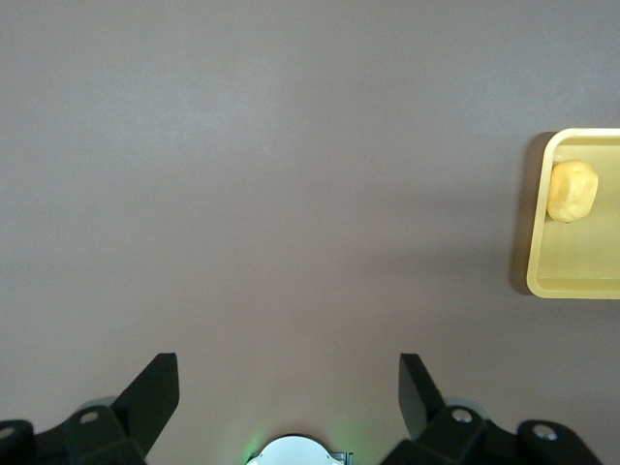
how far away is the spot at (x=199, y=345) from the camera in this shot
approximately 66.5 cm
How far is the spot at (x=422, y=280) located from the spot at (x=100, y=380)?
approximately 61.4 cm
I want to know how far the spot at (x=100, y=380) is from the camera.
approximately 69.3 cm
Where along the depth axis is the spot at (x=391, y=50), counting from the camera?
approximately 54.8 cm
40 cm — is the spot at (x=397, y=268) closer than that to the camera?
no
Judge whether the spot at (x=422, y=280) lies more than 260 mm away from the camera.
yes
